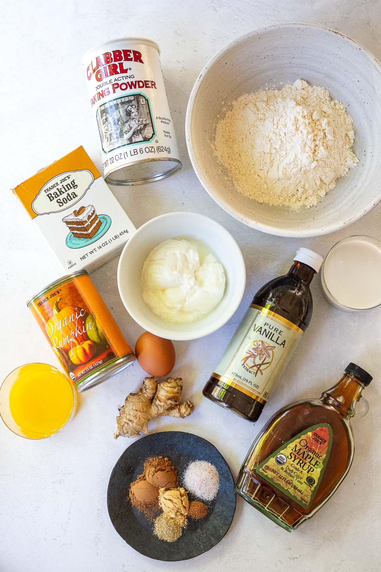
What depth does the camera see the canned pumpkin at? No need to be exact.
Around 491 millimetres.

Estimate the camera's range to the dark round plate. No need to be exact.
Around 541 millimetres.

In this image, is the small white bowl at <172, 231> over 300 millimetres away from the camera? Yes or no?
Yes.

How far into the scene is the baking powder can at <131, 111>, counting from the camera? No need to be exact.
Around 466 millimetres.

